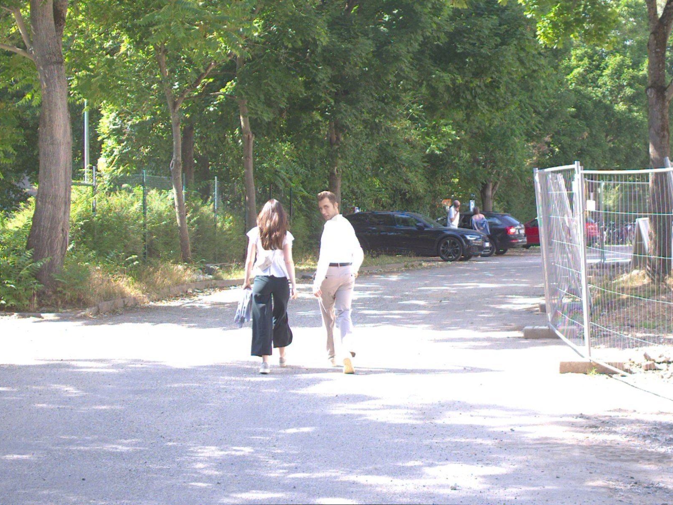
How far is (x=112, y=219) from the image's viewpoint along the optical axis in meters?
24.2

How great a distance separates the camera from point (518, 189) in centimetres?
6454

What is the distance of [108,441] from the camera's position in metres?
9.82

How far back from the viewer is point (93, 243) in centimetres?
2392

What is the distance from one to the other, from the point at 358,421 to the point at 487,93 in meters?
26.3

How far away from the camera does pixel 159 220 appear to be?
26.7 metres

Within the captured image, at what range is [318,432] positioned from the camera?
1030 centimetres

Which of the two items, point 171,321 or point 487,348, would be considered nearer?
point 487,348

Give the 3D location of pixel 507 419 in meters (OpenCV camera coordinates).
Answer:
(1.30, 1.26, 10.96)

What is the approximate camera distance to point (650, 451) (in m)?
9.70

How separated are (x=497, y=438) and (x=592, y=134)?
191 feet

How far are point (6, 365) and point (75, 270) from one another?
21.1ft

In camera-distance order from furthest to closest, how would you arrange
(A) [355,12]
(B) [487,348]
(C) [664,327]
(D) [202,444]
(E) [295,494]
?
(A) [355,12] → (C) [664,327] → (B) [487,348] → (D) [202,444] → (E) [295,494]

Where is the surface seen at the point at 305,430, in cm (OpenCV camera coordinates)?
(-23, 128, 1046)

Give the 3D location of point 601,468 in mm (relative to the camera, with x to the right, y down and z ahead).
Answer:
(1641, 1327, 8933)

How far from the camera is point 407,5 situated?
107ft

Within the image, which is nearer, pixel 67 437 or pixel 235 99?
pixel 67 437

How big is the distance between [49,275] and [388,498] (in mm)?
13484

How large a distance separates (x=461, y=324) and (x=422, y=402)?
24.4ft

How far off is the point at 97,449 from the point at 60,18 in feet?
40.7

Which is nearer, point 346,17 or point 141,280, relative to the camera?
point 141,280

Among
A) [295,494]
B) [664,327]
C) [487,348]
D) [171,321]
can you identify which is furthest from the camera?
[171,321]

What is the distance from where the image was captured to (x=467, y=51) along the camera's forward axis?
33.9 m
